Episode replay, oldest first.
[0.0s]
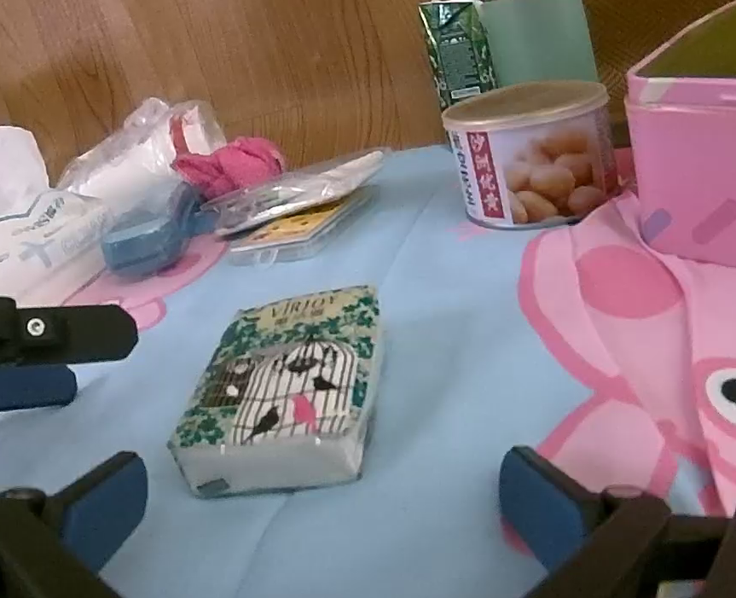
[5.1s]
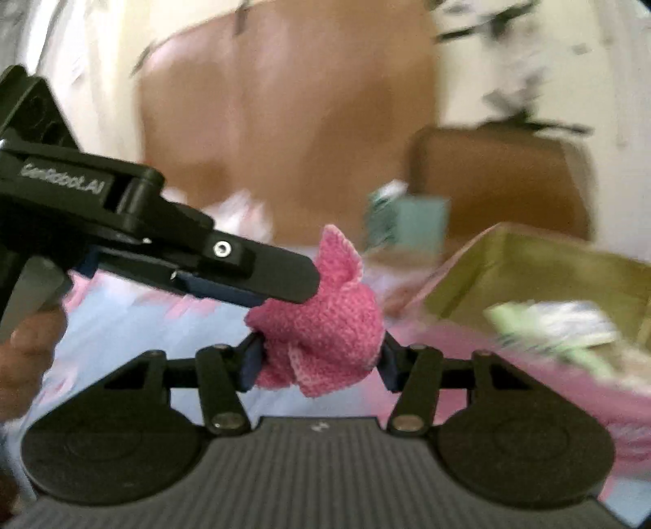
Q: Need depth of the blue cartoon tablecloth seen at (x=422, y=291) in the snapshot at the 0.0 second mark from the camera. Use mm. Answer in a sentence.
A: The camera is separated from the blue cartoon tablecloth seen at (x=422, y=291) in the snapshot at the 0.0 second mark by 246 mm.
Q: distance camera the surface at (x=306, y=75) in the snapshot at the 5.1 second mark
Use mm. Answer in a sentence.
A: The distance from the camera to the surface at (x=306, y=75) in the snapshot at the 5.1 second mark is 486 mm.
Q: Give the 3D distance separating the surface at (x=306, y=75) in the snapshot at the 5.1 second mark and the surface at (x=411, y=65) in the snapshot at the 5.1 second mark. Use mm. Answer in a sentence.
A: The distance separating the surface at (x=306, y=75) in the snapshot at the 5.1 second mark and the surface at (x=411, y=65) in the snapshot at the 5.1 second mark is roughly 199 mm.
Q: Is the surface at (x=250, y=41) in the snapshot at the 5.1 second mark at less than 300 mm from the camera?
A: no
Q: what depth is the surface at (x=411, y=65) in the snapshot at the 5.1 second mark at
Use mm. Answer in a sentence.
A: The scene depth at the surface at (x=411, y=65) in the snapshot at the 5.1 second mark is 388 mm.
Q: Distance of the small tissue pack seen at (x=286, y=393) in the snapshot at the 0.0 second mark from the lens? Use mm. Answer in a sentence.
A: The distance from the camera to the small tissue pack seen at (x=286, y=393) in the snapshot at the 0.0 second mark is 162 mm.
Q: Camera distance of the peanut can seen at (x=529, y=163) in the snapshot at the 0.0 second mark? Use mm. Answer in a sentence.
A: The picture puts the peanut can seen at (x=529, y=163) in the snapshot at the 0.0 second mark at a depth of 263 mm.
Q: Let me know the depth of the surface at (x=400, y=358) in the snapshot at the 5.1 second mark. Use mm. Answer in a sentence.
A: Looking through the camera, the surface at (x=400, y=358) in the snapshot at the 5.1 second mark is about 94 mm away.
